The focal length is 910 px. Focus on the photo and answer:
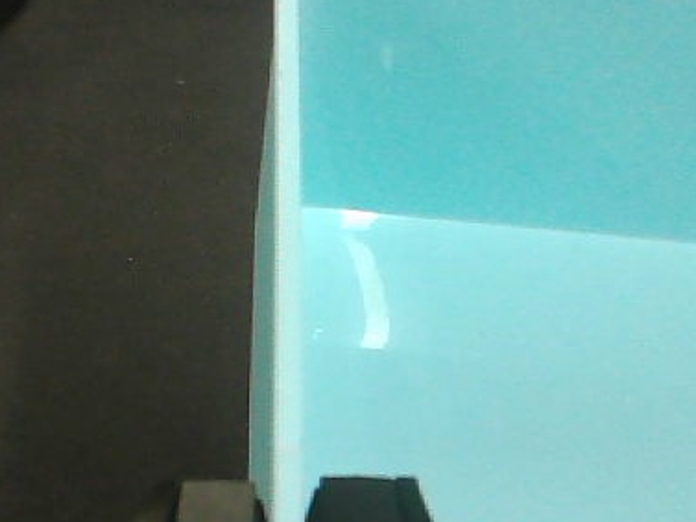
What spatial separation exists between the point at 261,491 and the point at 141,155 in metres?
0.504

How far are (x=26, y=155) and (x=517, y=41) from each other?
1.411 feet

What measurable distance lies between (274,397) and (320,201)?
0.142 m

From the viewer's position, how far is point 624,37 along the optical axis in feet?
0.730

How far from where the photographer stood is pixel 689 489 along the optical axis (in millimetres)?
239

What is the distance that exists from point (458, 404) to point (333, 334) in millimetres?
37

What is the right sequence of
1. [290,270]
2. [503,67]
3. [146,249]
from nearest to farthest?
[290,270] → [503,67] → [146,249]

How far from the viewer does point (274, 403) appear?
0.118 metres

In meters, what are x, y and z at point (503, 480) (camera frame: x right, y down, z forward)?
(0.038, 0.055, 0.232)

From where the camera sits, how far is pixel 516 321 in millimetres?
251

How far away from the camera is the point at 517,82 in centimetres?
22.9

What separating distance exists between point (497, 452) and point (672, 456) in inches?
1.80

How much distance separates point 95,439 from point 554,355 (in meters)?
0.281

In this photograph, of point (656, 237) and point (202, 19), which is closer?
point (656, 237)

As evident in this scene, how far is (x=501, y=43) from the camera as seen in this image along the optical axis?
22.2 centimetres

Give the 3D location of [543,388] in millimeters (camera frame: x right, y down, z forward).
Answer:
(51, 33, 244)

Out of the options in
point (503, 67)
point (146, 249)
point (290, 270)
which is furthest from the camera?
point (146, 249)

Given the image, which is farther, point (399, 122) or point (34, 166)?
point (34, 166)

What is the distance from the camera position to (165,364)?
488 mm

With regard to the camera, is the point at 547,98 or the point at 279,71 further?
the point at 547,98

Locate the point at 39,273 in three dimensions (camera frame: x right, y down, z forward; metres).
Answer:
(-0.178, 0.007, 0.516)

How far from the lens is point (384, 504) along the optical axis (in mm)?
98

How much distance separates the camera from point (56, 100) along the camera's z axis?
612 millimetres
